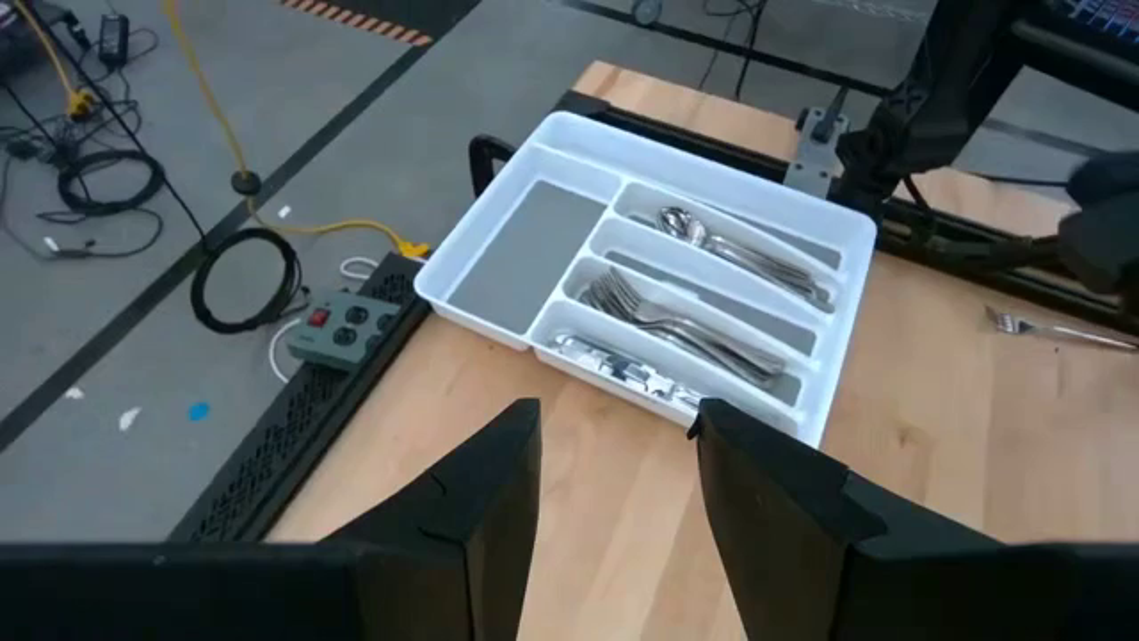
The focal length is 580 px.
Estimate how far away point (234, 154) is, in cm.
196.4
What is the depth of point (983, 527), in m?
0.48
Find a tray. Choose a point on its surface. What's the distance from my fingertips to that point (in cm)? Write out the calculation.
Where the fingertips would meet: at (627, 427), depth: about 11.0 cm
Tray: at (659, 283), depth: about 56.0 cm
Forward = object depth - fingertip depth = 56.0 - 11.0 = 45.0 cm
Right of the fingertips: about 7.3 cm
Down from the fingertips: about -6.0 cm
Distance = sqrt(forward^2 + right^2 + down^2) = sqrt(45.0^2 + 7.3^2 + (-6.0)^2) = 46.0 cm
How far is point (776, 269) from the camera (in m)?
0.60
